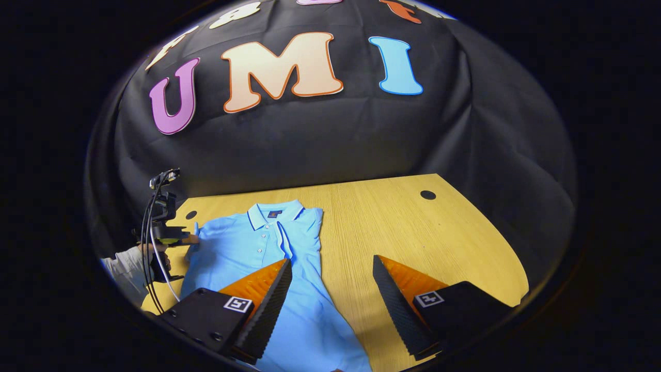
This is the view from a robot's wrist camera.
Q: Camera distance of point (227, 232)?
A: roughly 38.3 cm
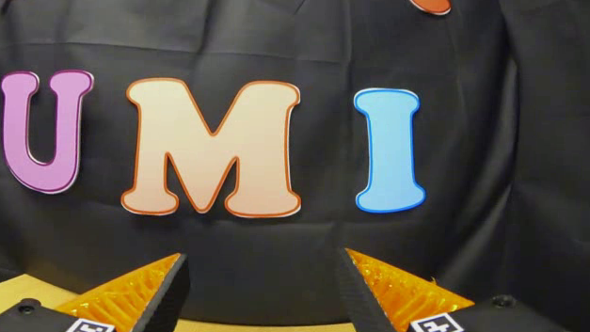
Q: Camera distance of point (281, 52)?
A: roughly 61.2 cm
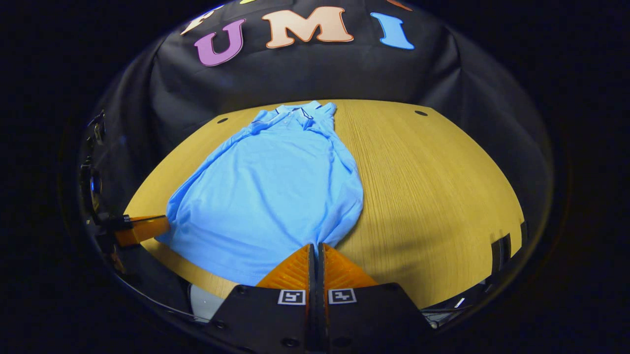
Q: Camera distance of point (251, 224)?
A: roughly 20.1 cm
